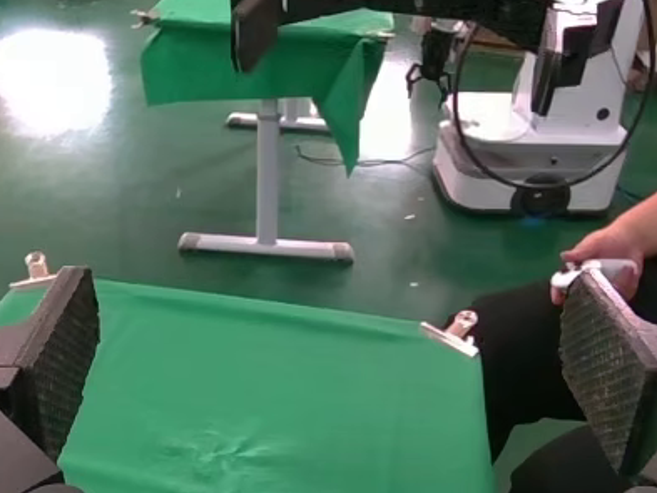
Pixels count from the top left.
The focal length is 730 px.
lens-to-point at x=162, y=139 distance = 3.2 meters.
closest to lens, the point at x=97, y=462 or the point at x=428, y=371 = The point at x=97, y=462.
the point at x=403, y=224 range from camera = 2.7 meters.
Euclidean distance the point at x=428, y=371 to the point at x=97, y=462 = 0.4 meters.
